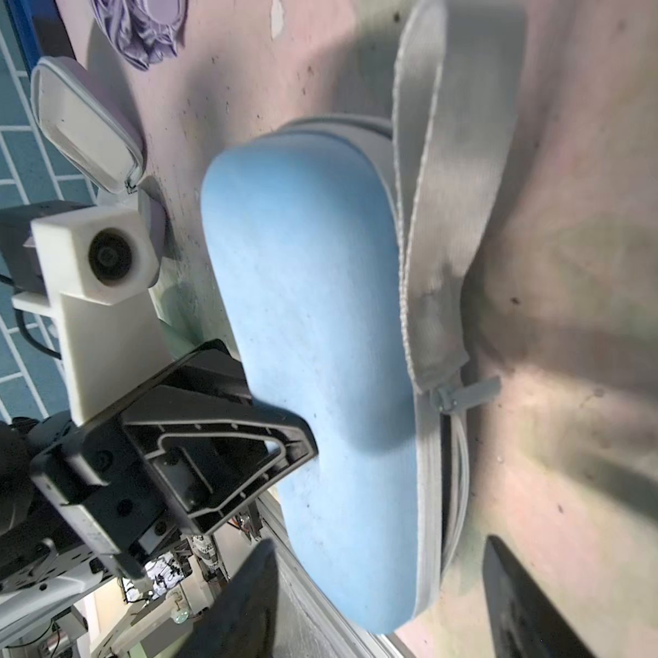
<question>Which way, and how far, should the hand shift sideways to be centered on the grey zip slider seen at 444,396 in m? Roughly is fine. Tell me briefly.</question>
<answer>Maybe 0.02 m right.</answer>
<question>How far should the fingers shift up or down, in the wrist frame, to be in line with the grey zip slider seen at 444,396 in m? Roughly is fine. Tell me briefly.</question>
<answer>0.03 m up in the tool frame.</answer>
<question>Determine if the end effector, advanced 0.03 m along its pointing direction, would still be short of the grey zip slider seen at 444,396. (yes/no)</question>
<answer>No.</answer>
